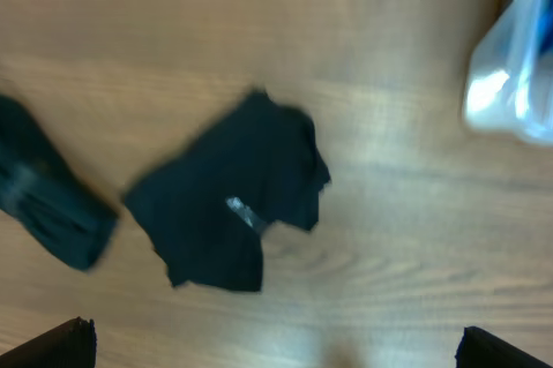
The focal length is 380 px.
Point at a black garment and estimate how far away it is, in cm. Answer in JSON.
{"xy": [245, 180], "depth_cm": 37.1}
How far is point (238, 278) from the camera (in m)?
0.391
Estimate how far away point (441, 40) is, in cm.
33.8
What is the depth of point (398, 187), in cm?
35.9
